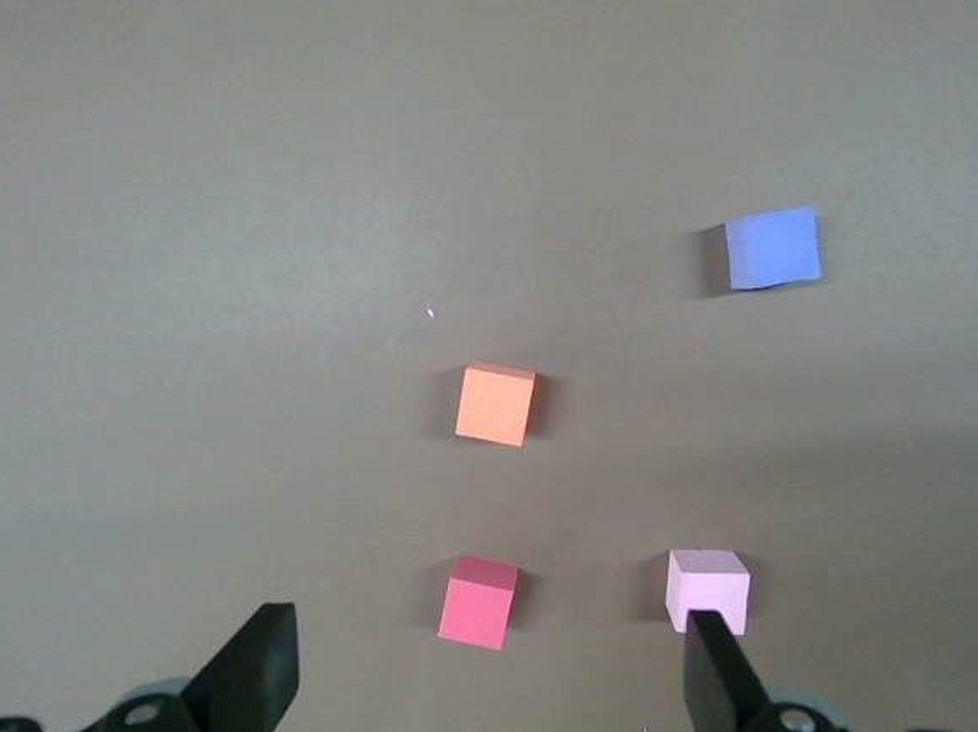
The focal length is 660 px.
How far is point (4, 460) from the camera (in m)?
0.66
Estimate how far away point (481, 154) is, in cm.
60.9
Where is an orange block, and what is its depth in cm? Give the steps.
Location: (496, 395)
Edges: (488, 439), (501, 367)
Apparent size = sqrt((501 - 488)^2 + (439 - 367)^2) = 73 px
Actual size: about 6.4 cm
Distance from the camera = focal length * actual size / apparent size = 660 * 6.4 / 73 = 57.9 cm
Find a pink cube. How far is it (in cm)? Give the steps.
Location: (481, 583)
Edges: (469, 642), (487, 560)
Apparent size = sqrt((487 - 469)^2 + (642 - 560)^2) = 84 px
Actual size: about 7.7 cm
Distance from the camera = focal length * actual size / apparent size = 660 * 7.7 / 84 = 60.5 cm
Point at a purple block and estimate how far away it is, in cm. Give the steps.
Location: (772, 245)
Edges: (728, 255), (816, 243)
Apparent size = sqrt((816 - 728)^2 + (255 - 243)^2) = 89 px
Actual size: about 7.2 cm
Distance from the camera = focal length * actual size / apparent size = 660 * 7.2 / 89 = 53.4 cm
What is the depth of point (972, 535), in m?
0.64
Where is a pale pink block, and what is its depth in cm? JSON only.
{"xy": [707, 581], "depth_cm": 59.3}
